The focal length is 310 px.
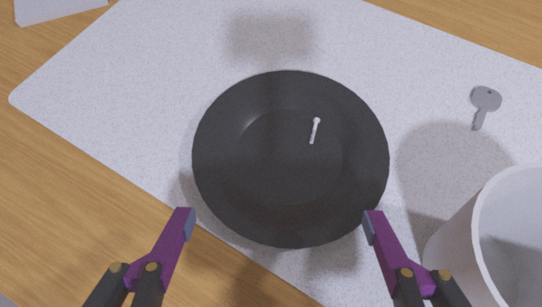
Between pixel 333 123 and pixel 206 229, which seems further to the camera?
pixel 333 123

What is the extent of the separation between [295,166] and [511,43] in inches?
10.00

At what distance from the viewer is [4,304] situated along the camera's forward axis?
0.883 metres

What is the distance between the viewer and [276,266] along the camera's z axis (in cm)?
21.1

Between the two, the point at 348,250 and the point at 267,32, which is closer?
the point at 348,250

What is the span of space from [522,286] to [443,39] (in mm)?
223

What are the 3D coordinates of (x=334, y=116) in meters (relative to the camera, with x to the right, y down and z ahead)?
(0.053, -0.030, 0.254)

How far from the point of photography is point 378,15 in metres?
0.317

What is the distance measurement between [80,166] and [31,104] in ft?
0.269

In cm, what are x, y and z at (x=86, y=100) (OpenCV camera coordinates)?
(-16.3, -4.7, 27.1)

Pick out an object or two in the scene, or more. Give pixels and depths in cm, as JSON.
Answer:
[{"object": "plate", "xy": [280, 163], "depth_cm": 24.0}, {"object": "cup", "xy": [499, 241], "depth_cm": 21.2}, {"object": "bolt", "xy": [316, 123], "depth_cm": 25.2}, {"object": "key", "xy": [484, 103], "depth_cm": 26.5}]

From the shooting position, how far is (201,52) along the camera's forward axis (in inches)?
11.63

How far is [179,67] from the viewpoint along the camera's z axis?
287mm

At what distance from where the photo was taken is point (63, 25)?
1.028ft

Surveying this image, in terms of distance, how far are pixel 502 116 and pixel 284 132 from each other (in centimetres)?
18.7

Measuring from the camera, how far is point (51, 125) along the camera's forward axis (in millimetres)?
260

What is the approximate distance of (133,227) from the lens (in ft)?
0.737

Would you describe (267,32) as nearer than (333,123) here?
No
